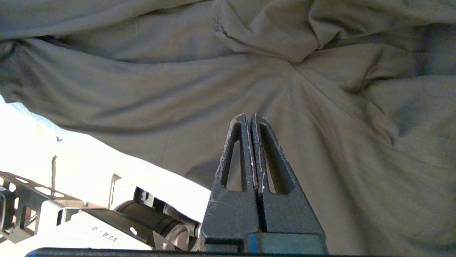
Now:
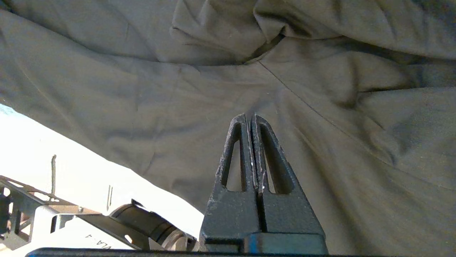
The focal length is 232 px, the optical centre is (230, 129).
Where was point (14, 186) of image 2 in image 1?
[21, 182]
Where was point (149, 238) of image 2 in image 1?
[153, 231]
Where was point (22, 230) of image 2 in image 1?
[27, 225]
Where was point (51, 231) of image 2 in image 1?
[57, 224]
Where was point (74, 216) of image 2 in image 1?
[80, 210]
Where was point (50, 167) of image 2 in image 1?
[50, 168]
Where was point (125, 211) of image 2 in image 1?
[128, 206]
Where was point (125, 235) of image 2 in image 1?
[130, 228]
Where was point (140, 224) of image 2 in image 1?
[143, 218]
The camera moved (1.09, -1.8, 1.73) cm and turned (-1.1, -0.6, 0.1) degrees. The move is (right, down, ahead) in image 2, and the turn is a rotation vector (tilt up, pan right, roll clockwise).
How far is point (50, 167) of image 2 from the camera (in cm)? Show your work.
In image 1: (50, 168)
Lens distortion: small
Without the rotation = (50, 168) rotated by (1.1, 0.6, -0.1) degrees = (54, 163)
Parallax in x = 54 - 50 = 4 px, too small to triangulate
Depth: about 118.3 cm
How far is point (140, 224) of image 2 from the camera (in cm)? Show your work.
In image 1: (143, 218)
Lens distortion: small
Without the rotation = (143, 218) rotated by (1.1, 0.6, -0.1) degrees = (147, 213)
Parallax in y = 213 - 224 = -11 px
Pixels from centre = 213 - 129 = 84 px
Depth = (focal length * move down - pixels from centre * move ahead) / parallax = (232 * (-1.8) - 84 * 1.73) / (-11) = (-417.6 - 145.32) / (-11) = -562.92 / (-11) = 51.2 cm
